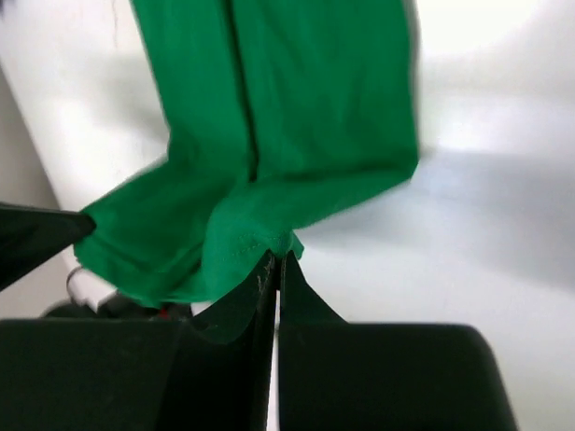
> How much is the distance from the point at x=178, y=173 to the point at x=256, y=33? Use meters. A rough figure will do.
It comes to 0.13 meters.
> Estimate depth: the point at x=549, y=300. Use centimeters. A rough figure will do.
Approximately 20 centimeters.
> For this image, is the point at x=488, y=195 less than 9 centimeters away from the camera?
no
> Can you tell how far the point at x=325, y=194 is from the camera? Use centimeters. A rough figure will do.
Looks like 21 centimeters.
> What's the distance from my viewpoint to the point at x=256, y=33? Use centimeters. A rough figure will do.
Maybe 23 centimeters.
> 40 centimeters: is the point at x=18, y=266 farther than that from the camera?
no
